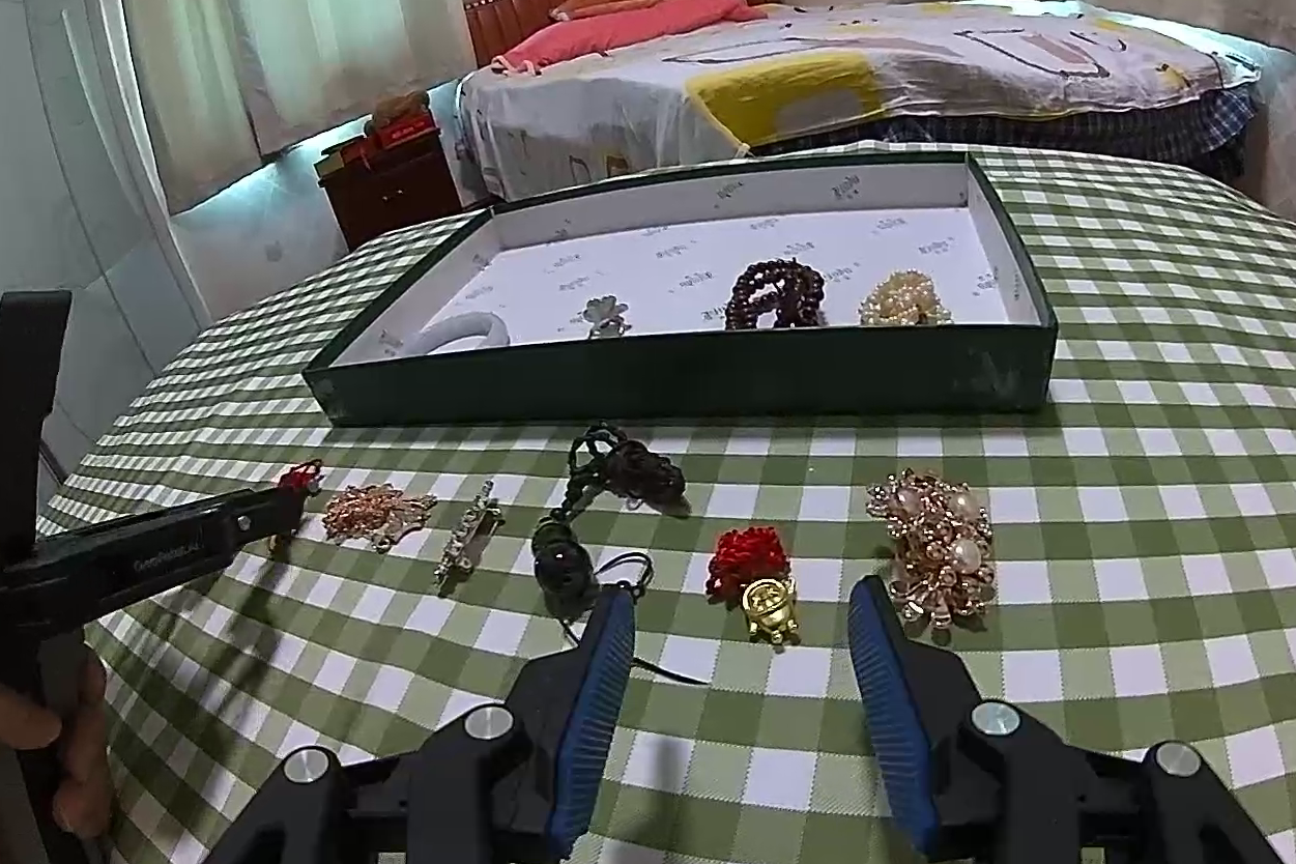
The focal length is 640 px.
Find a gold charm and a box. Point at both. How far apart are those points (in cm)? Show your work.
Gold charm: pixel (769, 601), depth ≈ 16.0 cm
Box: pixel (660, 240), depth ≈ 37.7 cm
Offset in the image plane ≈ 17.5 cm
Depth offset = 37.7 − 16.0 = 21.7 cm
Straight-line distance = √(offset in the image plane² + depth offset²) = √(17.5² + 21.7²) = 27.9 cm
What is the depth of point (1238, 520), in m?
0.151
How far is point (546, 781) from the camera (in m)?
0.070
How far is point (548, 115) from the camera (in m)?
0.971
